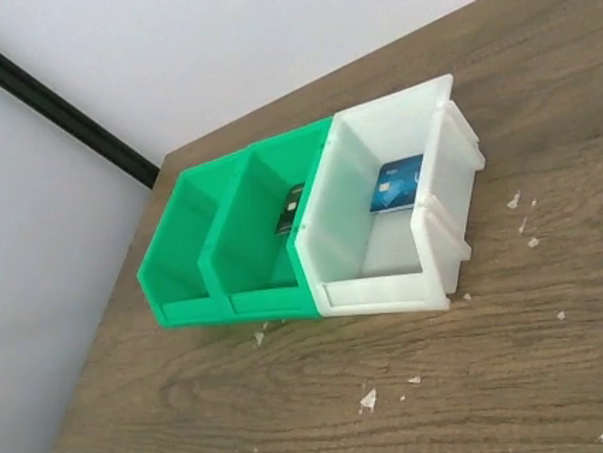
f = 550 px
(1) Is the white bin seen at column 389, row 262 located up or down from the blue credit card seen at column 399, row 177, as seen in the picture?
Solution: down
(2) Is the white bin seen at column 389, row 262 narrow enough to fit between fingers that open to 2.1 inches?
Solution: no
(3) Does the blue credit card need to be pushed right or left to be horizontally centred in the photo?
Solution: left
